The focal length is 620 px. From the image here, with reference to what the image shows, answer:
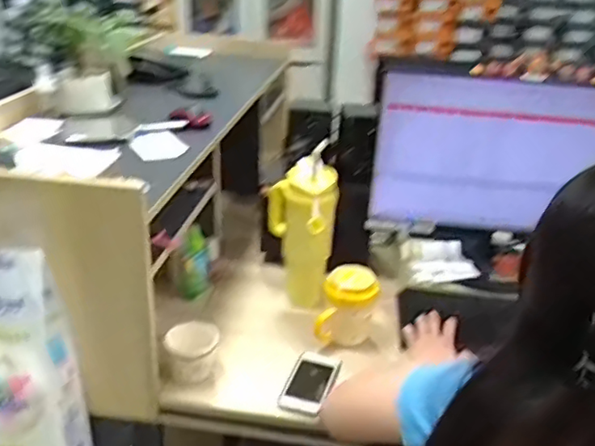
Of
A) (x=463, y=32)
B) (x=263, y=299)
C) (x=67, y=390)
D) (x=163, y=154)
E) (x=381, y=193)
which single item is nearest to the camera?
(x=67, y=390)

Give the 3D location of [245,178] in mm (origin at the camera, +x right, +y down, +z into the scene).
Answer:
(-133, -115, 1595)

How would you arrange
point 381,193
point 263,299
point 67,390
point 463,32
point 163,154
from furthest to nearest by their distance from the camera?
point 463,32 > point 381,193 > point 263,299 > point 163,154 > point 67,390

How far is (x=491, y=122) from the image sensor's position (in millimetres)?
1107

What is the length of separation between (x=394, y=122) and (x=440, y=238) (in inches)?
12.28

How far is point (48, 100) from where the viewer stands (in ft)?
3.945

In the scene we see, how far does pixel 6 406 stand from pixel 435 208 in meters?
0.872

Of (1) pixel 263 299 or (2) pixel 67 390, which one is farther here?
(1) pixel 263 299

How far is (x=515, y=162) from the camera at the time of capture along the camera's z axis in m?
1.186

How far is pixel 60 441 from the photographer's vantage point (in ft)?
2.974

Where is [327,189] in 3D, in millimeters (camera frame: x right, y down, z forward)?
(52, -59, 1101)

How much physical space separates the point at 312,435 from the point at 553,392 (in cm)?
41.7

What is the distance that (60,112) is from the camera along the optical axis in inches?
47.99

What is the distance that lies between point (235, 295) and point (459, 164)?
51.9cm

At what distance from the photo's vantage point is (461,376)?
25.01 inches

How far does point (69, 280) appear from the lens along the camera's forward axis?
0.906 metres

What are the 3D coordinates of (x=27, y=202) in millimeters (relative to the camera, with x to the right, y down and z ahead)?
(-369, -28, 854)

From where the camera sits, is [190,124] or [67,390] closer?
[67,390]

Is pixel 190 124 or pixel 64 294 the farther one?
pixel 190 124

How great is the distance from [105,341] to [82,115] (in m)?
0.517

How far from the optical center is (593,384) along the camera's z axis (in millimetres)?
529

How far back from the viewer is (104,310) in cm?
92.0

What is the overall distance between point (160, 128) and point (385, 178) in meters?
0.482
